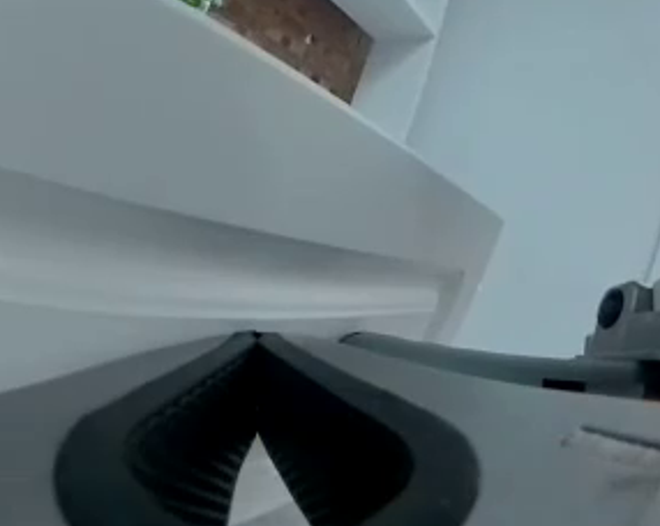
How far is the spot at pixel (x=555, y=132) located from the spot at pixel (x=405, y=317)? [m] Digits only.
1.138
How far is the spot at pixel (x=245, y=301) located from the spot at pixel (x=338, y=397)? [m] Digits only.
0.047
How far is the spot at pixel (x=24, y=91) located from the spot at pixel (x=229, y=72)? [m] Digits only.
0.051
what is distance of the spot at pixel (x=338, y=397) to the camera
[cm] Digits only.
8.5
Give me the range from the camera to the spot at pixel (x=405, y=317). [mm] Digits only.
181
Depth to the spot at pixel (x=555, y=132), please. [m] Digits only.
0.995
